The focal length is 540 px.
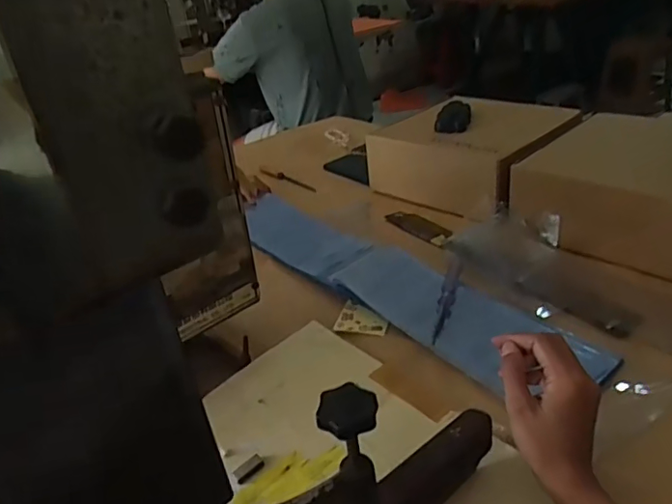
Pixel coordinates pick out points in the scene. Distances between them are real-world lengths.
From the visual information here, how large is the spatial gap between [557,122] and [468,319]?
411mm

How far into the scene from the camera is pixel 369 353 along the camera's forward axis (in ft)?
1.860

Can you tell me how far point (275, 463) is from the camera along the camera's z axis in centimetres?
47.3

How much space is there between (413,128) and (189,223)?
80.1cm

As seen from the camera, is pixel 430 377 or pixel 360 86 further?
pixel 360 86

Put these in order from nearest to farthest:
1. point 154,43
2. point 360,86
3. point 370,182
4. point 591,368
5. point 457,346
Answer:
point 154,43 → point 591,368 → point 457,346 → point 370,182 → point 360,86

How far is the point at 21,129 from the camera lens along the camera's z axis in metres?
0.131

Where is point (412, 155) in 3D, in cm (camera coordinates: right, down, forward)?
(12.3, -15.4, 85.8)

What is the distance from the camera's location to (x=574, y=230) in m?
0.703

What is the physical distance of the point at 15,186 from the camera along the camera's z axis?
0.436 feet

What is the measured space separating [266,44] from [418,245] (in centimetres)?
122.4

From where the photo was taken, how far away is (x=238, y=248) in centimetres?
52.5

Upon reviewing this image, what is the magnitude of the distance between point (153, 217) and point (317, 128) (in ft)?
3.864

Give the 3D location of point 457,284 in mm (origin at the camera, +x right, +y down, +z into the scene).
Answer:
(147, 39, 649)

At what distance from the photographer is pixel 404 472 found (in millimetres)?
382

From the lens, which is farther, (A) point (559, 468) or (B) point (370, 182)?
(B) point (370, 182)

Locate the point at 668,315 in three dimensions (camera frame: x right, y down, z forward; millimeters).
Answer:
(374, 71, 601)

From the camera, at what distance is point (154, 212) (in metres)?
0.157

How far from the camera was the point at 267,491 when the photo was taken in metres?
0.450

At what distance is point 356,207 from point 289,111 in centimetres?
106.7

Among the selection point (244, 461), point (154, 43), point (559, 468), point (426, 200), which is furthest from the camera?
point (426, 200)

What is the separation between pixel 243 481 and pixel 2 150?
39.8 cm

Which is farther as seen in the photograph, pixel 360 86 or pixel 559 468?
pixel 360 86
